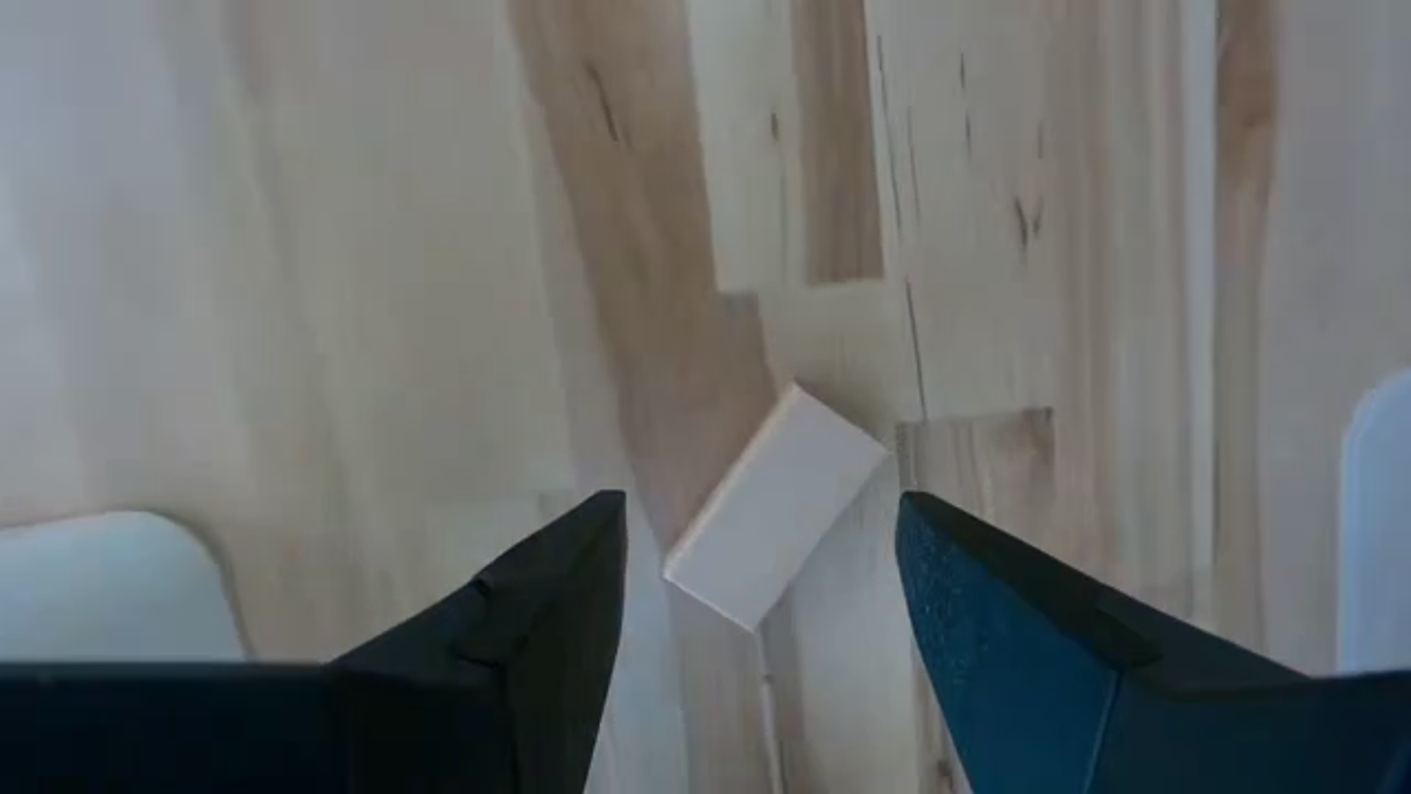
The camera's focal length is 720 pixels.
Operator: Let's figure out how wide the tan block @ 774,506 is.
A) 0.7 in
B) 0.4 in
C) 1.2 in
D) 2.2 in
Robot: C) 1.2 in
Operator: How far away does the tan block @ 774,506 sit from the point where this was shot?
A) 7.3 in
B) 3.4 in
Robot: A) 7.3 in
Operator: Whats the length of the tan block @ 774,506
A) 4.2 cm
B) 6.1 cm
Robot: B) 6.1 cm
